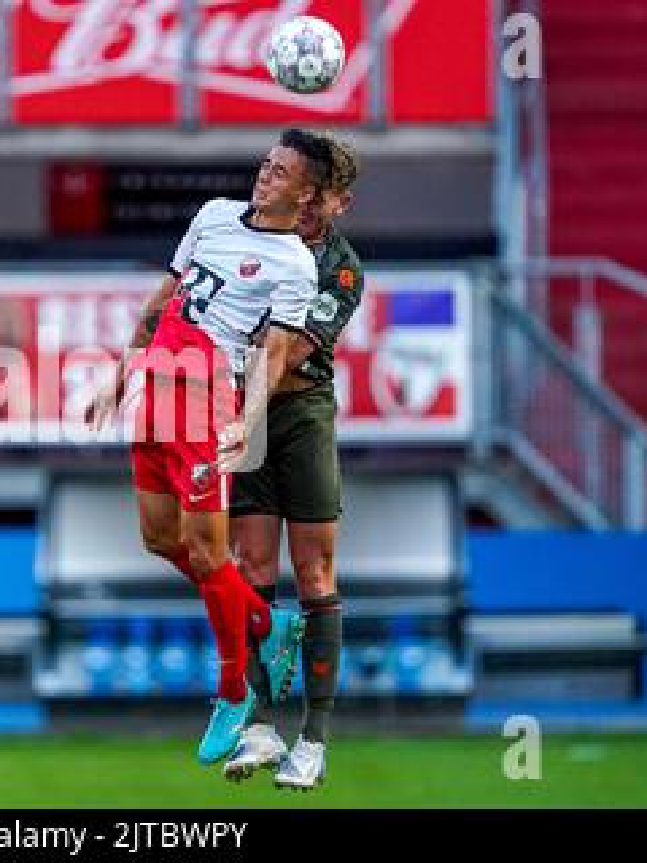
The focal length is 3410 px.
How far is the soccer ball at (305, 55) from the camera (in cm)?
1082.0
